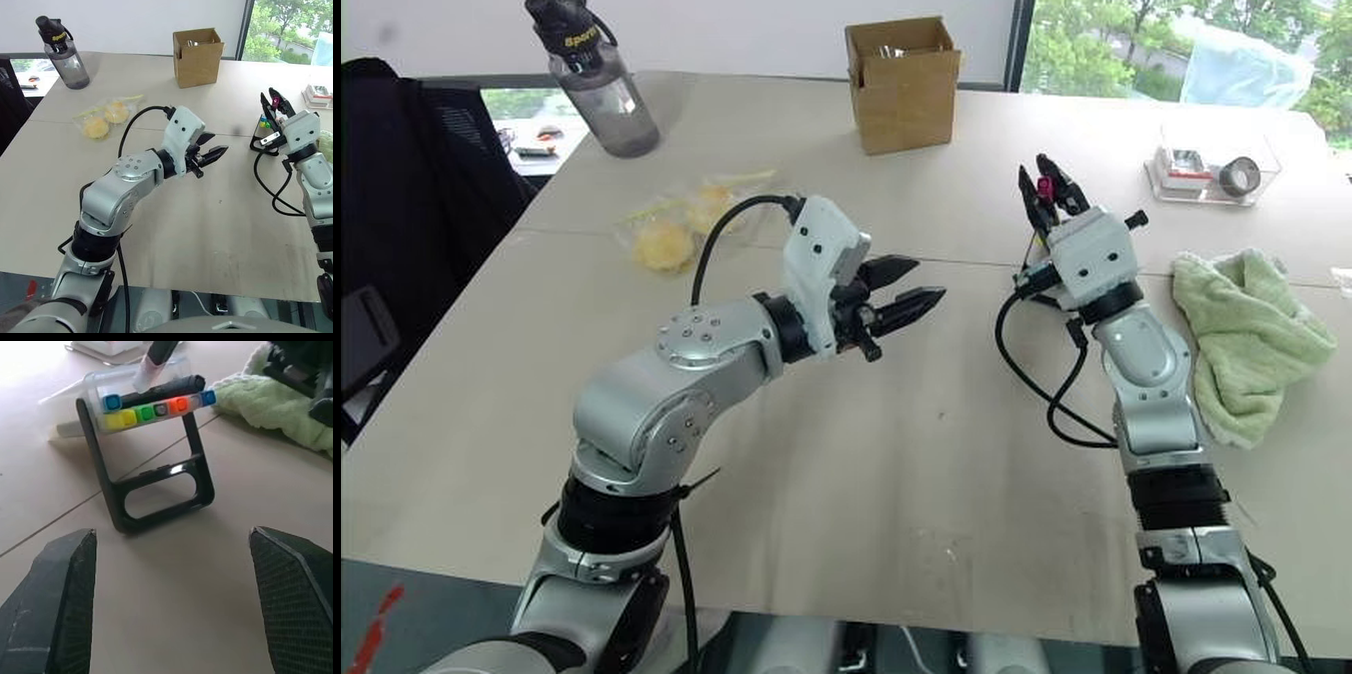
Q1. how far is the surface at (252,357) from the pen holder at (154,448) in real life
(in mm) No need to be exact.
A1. 147

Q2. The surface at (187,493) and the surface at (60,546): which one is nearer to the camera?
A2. surface at (60,546)

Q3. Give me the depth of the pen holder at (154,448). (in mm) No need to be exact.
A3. 370

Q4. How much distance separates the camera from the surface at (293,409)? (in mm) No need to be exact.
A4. 379

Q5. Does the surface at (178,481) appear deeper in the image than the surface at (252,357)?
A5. no

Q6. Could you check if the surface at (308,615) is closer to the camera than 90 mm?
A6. yes

